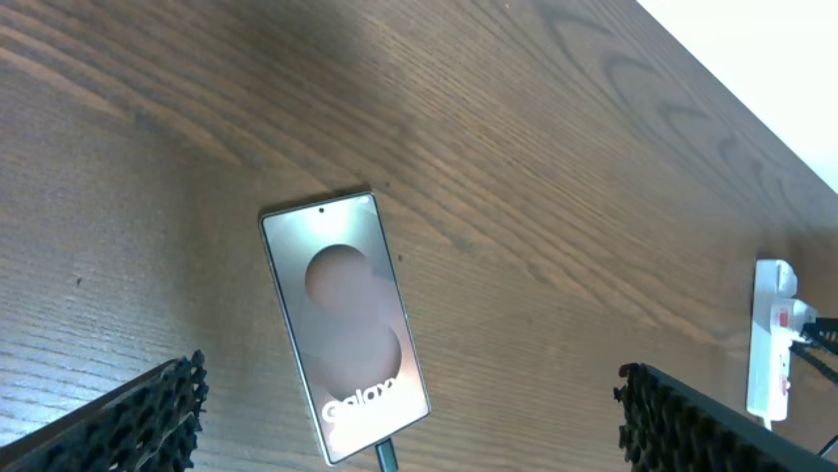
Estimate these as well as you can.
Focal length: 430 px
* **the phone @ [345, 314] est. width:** 7.8 centimetres.
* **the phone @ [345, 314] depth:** 27.4 centimetres.
